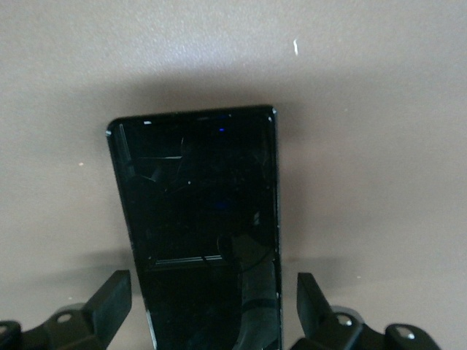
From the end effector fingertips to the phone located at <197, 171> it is 77 mm.
